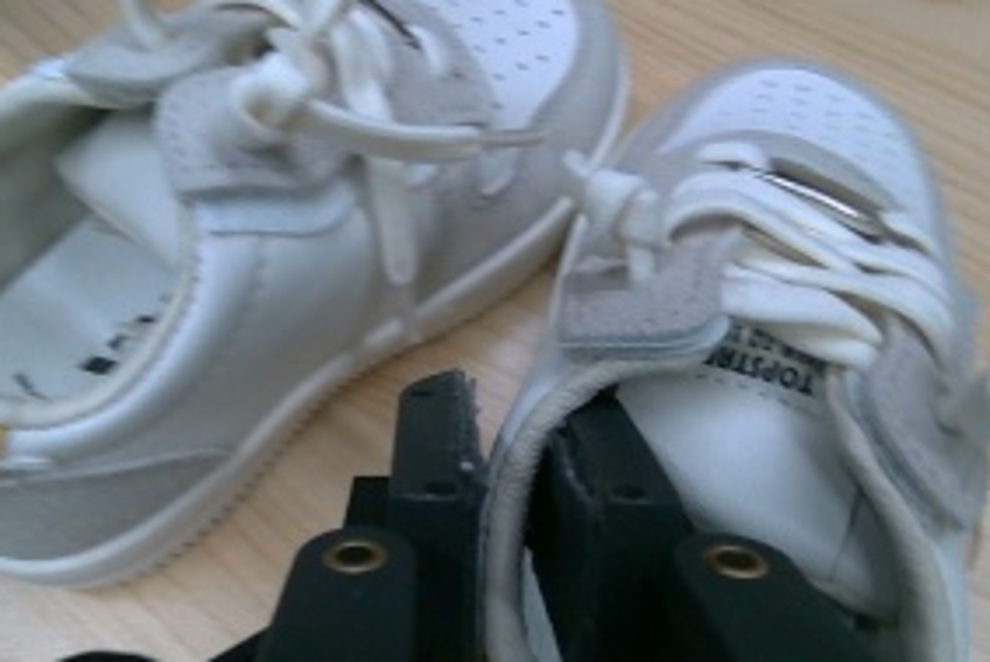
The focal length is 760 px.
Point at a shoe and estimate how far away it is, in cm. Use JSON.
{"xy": [61, 316], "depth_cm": 13.7}
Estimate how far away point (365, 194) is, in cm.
11.2
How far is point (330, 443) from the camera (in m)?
0.154
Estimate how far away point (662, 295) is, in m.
0.088
